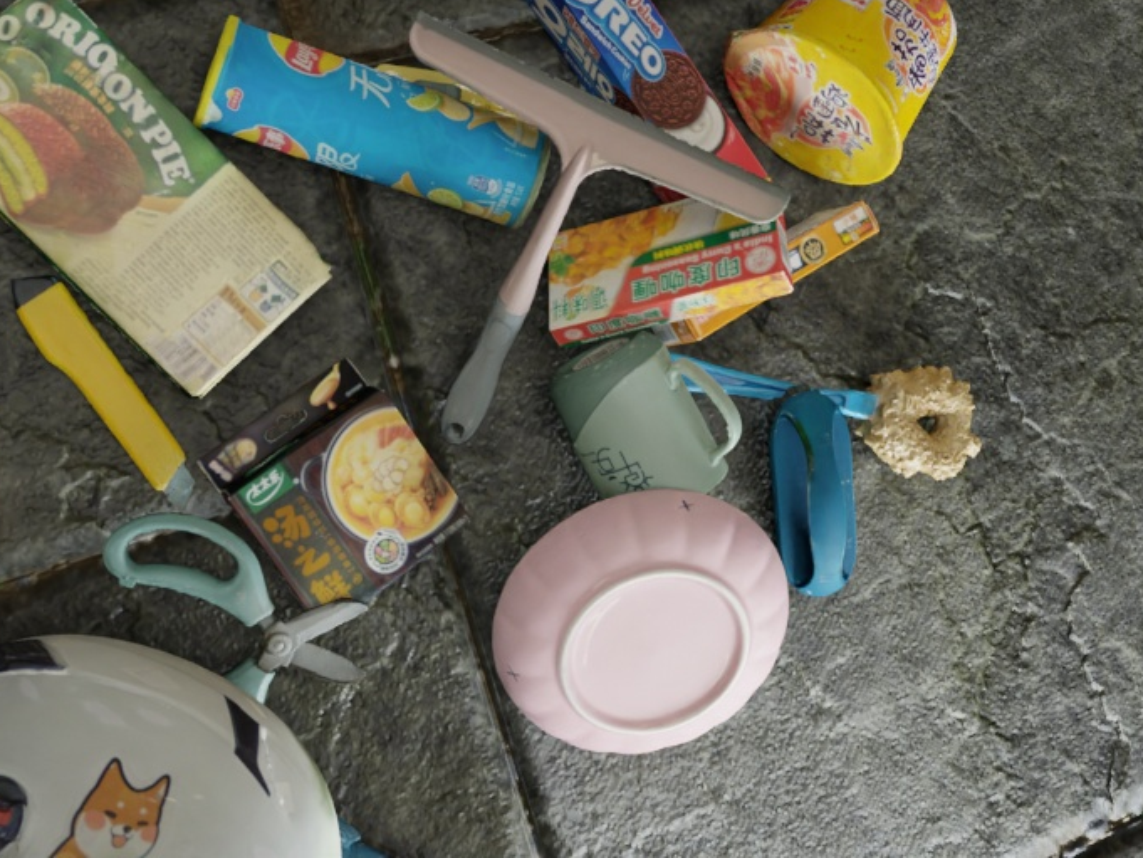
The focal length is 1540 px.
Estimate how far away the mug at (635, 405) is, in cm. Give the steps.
Opposite edges: (559, 414), (740, 414)
Real span parallel to the image plane ~ 11.5 cm
Apparent span = 740 - 559 = 181 px
Depth = focal length * real span / apparent span = 1540 * 11.5 / 181 = 97.8 cm
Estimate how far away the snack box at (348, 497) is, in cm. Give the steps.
Opposite edges: (278, 405), (400, 579)
Real span parallel to the image plane ~ 13.0 cm
Apparent span = sqrt((400 - 278)**2 + (579 - 405)**2) = 213 px
Depth = focal length * real span / apparent span = 1540 * 13.0 / 213 = 94.0 cm
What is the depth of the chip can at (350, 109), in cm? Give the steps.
Opposite edges: (210, 66), (545, 177)
Real span parallel to the image plane ~ 22.1 cm
Apparent span = sqrt((545 - 210)**2 + (177 - 66)**2) = 353 px
Depth = focal length * real span / apparent span = 1540 * 22.1 / 353 = 96.4 cm
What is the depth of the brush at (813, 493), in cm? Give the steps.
Opposite edges: (808, 389), (821, 597)
Real span parallel to the image plane ~ 13.8 cm
Apparent span = sqrt((821 - 808)**2 + (597 - 389)**2) = 208 px
Depth = focal length * real span / apparent span = 1540 * 13.8 / 208 = 102.2 cm
